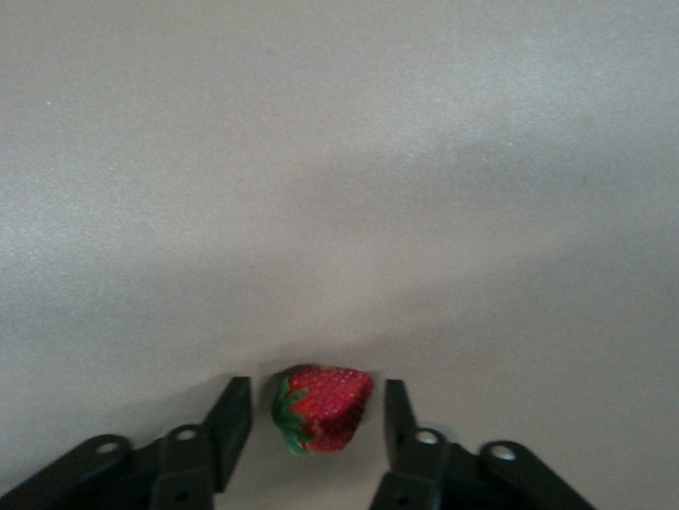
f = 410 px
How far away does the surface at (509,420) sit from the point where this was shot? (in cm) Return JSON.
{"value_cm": 17.4}

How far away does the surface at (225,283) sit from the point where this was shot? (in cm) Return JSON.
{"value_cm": 15.6}

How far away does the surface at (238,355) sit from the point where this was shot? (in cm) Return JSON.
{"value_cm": 16.0}

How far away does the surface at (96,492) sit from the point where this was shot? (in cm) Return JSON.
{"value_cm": 9.7}

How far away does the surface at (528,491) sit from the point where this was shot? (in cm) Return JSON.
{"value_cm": 9.2}

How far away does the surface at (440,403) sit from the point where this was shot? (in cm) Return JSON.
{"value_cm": 17.0}

